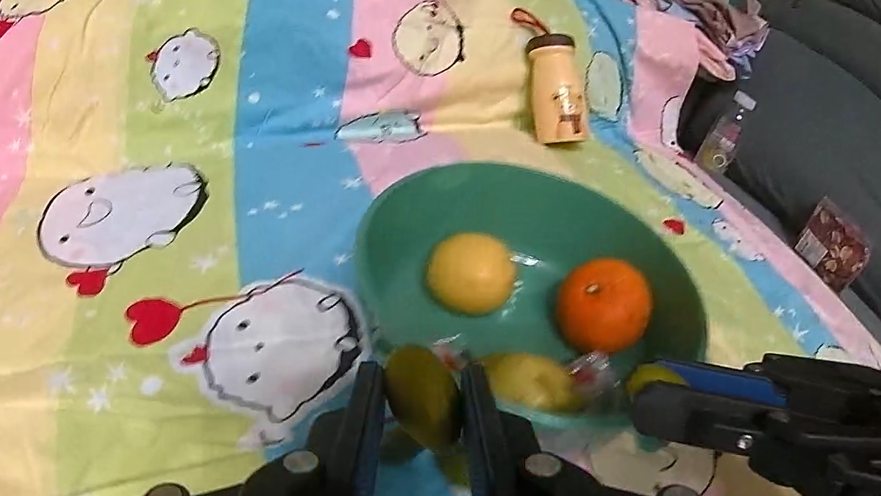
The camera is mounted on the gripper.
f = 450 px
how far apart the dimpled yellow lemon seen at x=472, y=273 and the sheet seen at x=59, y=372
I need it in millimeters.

272

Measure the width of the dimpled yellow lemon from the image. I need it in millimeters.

59

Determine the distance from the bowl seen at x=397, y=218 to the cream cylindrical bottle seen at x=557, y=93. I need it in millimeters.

339

